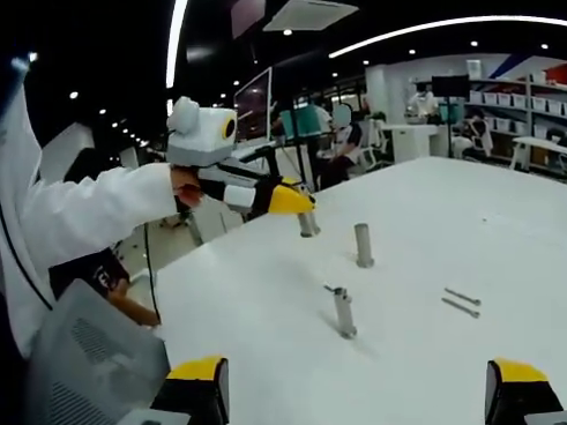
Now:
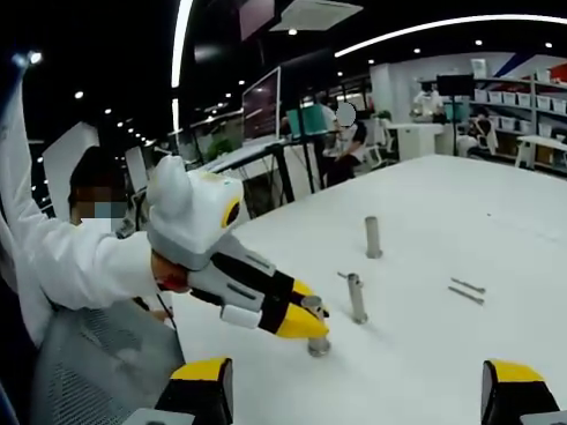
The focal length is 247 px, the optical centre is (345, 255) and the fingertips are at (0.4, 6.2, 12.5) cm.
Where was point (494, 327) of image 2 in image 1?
[490, 337]
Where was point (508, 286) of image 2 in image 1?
[504, 296]
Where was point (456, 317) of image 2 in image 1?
[450, 331]
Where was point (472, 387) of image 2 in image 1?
[470, 398]
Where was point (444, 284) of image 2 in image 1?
[437, 295]
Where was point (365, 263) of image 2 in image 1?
[355, 273]
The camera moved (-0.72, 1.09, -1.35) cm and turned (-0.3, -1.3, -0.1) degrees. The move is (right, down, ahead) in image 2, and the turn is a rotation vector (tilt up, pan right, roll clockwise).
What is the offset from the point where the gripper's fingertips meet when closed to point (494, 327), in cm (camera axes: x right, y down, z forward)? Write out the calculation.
Match in image 1: (490, 337)
Lens distortion: too large to triangulate
Estimated depth: about 22.9 cm
Right of the camera: about 16.6 cm
Down from the camera: about 8.0 cm
Offset = (right, down, depth) - fingertips = (16.6, 8.0, 22.9) - (0.4, 6.2, 12.5) = (16.2, 1.8, 10.4) cm
Between the fingers? no
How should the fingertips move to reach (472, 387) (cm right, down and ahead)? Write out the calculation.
Match in image 1: (470, 398)
Lens distortion: too large to triangulate
Estimated depth: about 17.9 cm
Right of the camera: about 11.6 cm
Down from the camera: about 12.0 cm
Offset = (right, down, depth) - fingertips = (11.6, 12.0, 17.9) - (0.4, 6.2, 12.5) = (11.2, 5.8, 5.4) cm
Between the fingers? no
